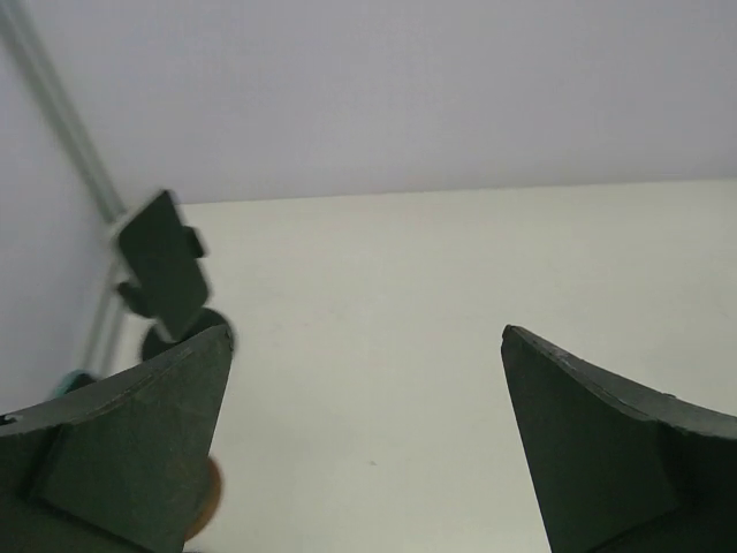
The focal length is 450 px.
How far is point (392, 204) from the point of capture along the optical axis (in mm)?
724

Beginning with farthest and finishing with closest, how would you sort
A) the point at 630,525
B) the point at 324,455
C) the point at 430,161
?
the point at 430,161, the point at 324,455, the point at 630,525

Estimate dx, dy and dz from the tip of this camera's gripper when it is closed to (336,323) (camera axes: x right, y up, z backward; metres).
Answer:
(-0.042, -0.033, -0.434)

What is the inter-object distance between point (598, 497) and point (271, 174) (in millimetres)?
671

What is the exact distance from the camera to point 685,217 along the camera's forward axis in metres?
0.734

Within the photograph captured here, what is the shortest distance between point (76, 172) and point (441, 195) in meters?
0.534

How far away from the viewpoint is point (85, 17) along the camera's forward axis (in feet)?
1.639

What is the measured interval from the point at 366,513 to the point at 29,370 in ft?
1.304

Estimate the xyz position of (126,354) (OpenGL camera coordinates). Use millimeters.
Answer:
(-299, -86, -547)

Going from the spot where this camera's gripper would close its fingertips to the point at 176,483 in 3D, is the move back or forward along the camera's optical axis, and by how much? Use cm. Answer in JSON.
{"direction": "back", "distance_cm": 4.2}

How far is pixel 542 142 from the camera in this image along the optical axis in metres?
0.702

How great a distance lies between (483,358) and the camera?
1.837 ft

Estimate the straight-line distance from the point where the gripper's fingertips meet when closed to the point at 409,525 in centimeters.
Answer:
36.8

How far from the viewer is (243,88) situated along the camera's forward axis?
0.583 m

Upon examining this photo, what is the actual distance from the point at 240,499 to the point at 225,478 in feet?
0.088

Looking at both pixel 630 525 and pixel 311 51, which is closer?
pixel 630 525

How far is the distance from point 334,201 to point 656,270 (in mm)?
498

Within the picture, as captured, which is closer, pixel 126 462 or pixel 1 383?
pixel 126 462

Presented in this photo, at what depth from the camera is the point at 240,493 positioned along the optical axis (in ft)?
1.489

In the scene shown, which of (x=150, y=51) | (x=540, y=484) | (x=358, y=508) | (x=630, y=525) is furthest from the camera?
(x=150, y=51)

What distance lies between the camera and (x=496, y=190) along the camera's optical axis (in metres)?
0.756

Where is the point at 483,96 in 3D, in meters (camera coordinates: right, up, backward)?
(0.157, 0.263, -0.631)

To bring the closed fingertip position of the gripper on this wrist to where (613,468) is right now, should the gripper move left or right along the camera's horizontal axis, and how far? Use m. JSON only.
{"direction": "right", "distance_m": 0.045}

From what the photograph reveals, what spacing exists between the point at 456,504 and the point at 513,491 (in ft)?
0.202

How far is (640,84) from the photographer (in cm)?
64.3

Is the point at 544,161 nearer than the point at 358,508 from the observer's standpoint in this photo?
No

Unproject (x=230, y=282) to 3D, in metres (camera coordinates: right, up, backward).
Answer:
(-0.191, 0.001, -0.616)
